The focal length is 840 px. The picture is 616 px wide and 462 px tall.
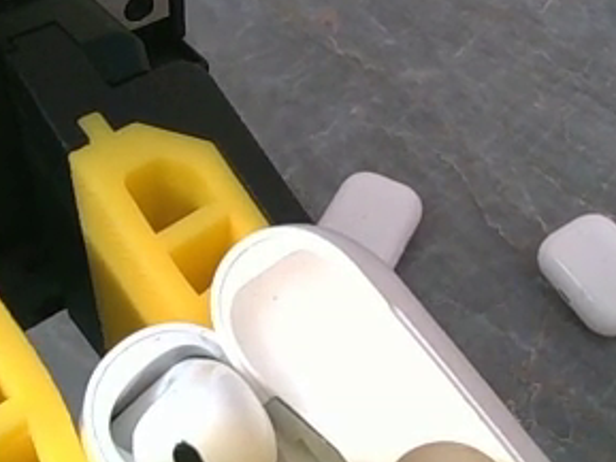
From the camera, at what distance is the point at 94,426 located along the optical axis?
3.90 inches

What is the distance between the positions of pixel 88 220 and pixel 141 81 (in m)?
0.023

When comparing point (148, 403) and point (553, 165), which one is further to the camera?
point (553, 165)

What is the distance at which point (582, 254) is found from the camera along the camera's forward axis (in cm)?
38.4

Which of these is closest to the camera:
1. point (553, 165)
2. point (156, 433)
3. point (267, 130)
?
point (156, 433)

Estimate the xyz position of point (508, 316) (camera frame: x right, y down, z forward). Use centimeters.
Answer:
(9.6, 4.1, 39.3)

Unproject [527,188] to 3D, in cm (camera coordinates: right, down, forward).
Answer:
(11.7, -2.3, 43.3)

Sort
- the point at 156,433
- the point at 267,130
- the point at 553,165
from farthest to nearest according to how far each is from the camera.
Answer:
the point at 267,130 > the point at 553,165 > the point at 156,433

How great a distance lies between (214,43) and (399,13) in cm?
11.8

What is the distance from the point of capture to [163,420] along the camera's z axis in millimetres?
95

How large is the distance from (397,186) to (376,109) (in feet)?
0.238

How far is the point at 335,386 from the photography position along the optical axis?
98 millimetres

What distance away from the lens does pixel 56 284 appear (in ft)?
0.516

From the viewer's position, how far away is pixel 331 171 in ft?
1.493

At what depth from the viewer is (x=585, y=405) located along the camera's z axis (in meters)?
0.364

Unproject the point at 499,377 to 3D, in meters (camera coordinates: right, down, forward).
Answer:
(0.088, 0.067, 0.377)

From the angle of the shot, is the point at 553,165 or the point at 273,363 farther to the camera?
the point at 553,165

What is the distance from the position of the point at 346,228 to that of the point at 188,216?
0.949 feet

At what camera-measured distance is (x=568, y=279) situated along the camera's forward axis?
38.1 cm

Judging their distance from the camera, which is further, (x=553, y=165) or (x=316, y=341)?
(x=553, y=165)

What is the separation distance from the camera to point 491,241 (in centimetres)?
41.7

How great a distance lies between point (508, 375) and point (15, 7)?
295 mm

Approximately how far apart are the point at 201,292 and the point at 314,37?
420 mm
